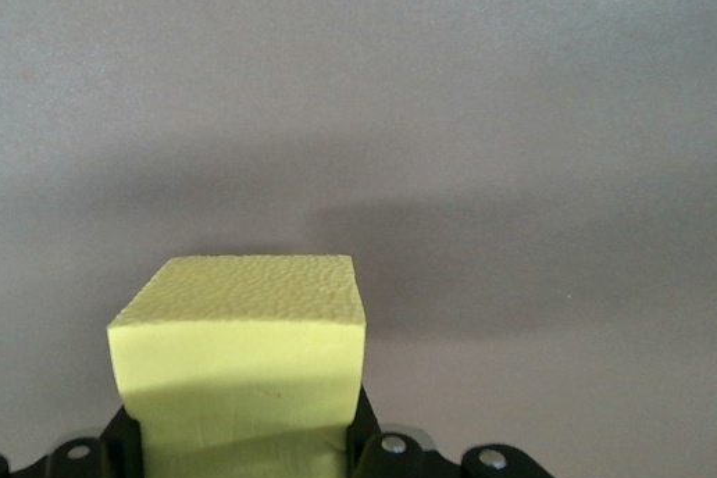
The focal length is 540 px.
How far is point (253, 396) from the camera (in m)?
0.12
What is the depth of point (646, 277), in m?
0.23
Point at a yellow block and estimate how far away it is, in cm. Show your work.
Position in the image: (238, 350)
Edge pixels: (120, 393), (357, 393)
Size in pixels = 357 − 120 = 237 px
True size ≈ 5.4 cm
Depth = focal length × true size ÷ size in pixels = 540 × 5.4 ÷ 237 = 12.3 cm
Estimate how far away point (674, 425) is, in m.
0.24
